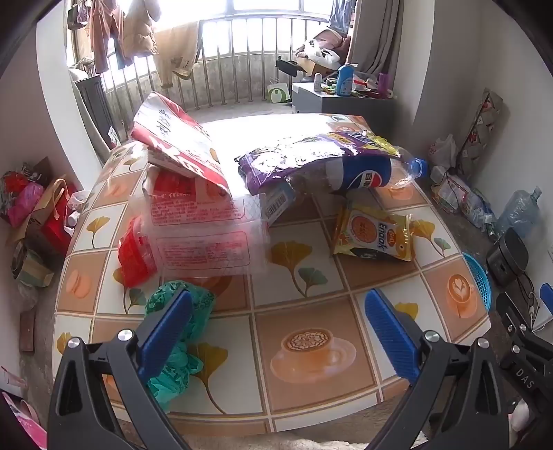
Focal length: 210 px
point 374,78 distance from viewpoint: 96.2 centimetres.
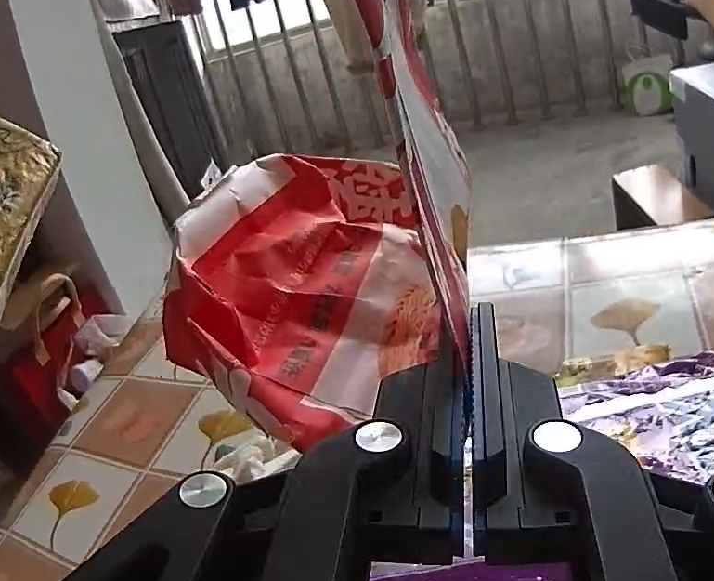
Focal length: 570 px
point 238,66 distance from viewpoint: 238.1 centimetres.
